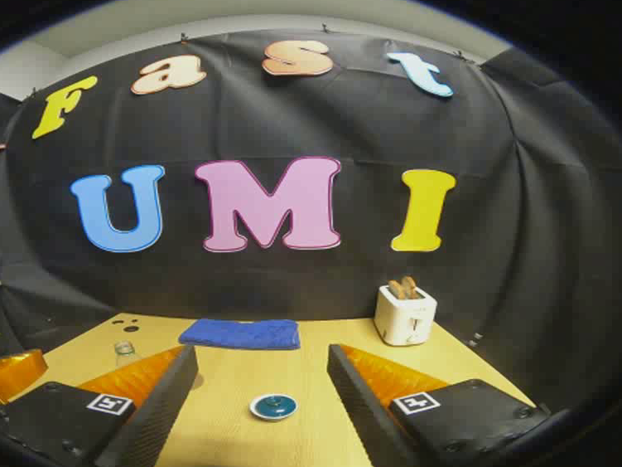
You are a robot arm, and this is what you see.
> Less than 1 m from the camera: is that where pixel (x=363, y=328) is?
yes
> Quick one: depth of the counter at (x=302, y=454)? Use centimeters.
26.4 cm
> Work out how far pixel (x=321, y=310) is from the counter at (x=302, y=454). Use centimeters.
51.0 cm
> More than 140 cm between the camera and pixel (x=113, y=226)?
no
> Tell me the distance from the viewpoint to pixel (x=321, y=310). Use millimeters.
762 mm
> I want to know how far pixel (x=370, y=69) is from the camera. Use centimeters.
63.4 cm
